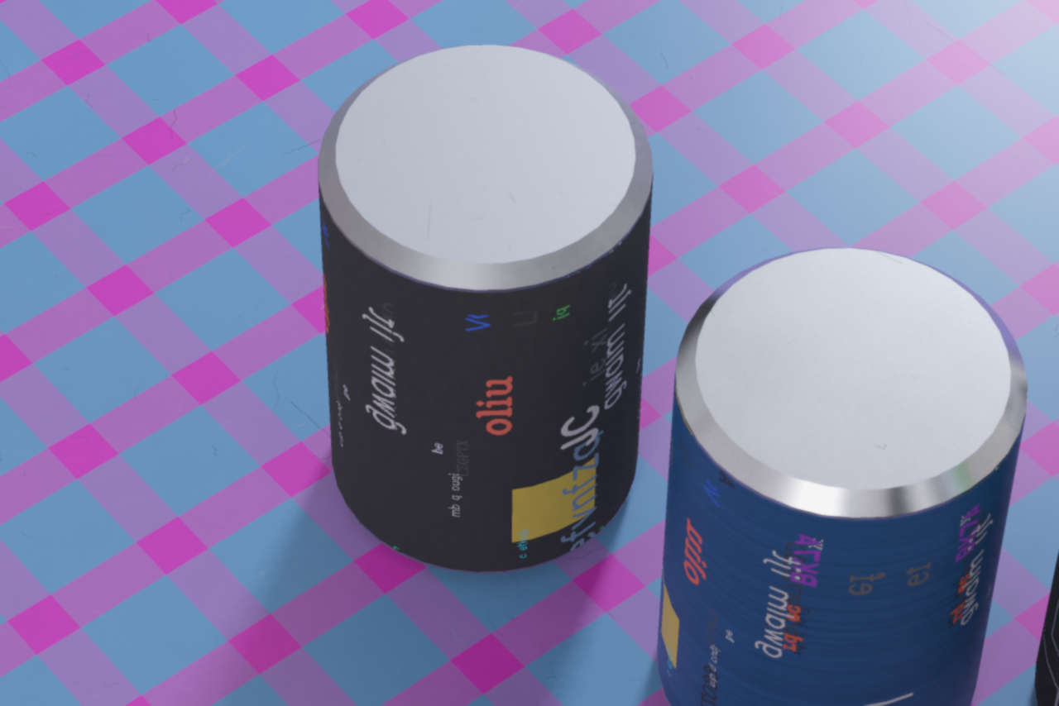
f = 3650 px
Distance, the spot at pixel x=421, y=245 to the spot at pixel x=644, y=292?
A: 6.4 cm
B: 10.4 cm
A

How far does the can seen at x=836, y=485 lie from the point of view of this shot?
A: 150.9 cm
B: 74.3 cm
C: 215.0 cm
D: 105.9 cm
B

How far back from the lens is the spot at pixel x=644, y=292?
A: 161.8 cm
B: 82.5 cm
B

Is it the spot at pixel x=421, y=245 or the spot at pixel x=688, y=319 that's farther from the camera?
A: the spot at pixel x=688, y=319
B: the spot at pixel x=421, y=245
A

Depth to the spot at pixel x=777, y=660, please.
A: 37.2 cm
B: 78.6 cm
B

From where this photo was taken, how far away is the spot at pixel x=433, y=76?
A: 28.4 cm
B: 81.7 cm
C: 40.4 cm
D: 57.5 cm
B

